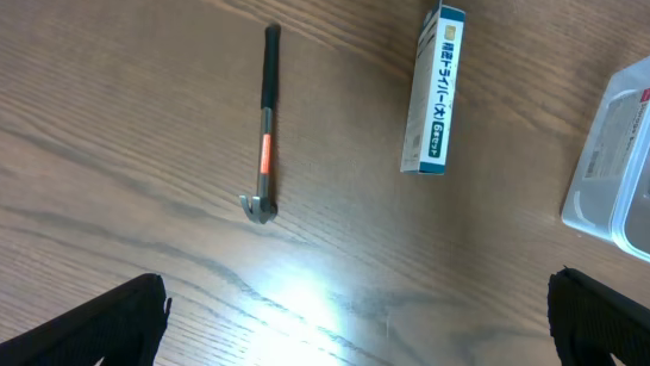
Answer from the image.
Test item: indicate whether the hammer is located left or right of the gripper. Answer: Left
Test item: indicate whether the sticker at pixel (626, 109) is located left or right of the gripper. Answer: Right
Test item: indicate whether the box at pixel (439, 43) is located left or right of the gripper. Answer: Right
What's the along-axis gap between the gripper tips and the sticker at pixel (626, 109) (cm)? Answer: 25.1 cm
In the end effector frame, what up/down move lines me up with the box at pixel (439, 43) (cm)? Answer: 1.4 cm up
